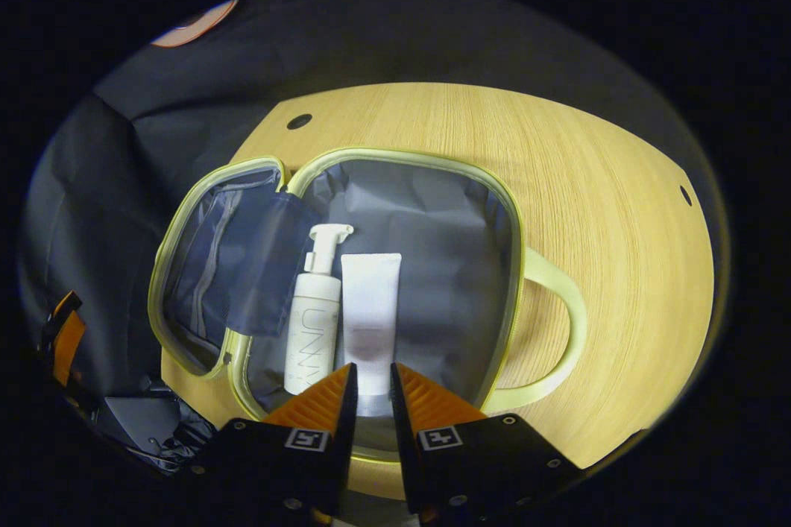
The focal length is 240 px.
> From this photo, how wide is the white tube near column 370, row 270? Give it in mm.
Around 46mm across.
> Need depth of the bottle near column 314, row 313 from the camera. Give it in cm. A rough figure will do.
19cm, roughly.
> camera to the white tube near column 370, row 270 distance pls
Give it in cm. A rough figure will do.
Looks like 22cm.
